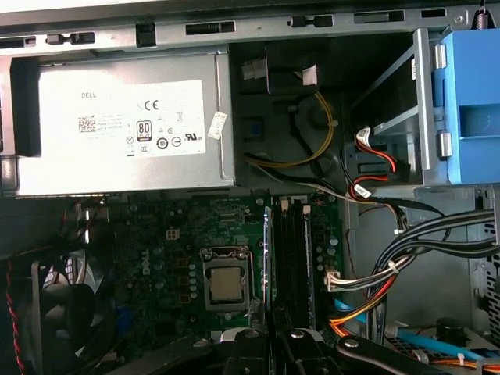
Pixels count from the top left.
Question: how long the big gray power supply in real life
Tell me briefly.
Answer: close to 11.3 cm

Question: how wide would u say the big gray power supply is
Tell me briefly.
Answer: Just about 7.9 cm.

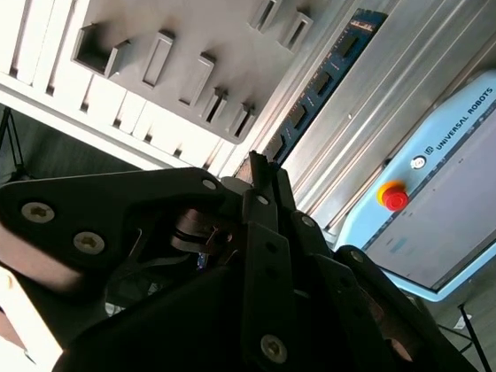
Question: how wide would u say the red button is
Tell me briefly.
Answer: Just about 2.8 cm.

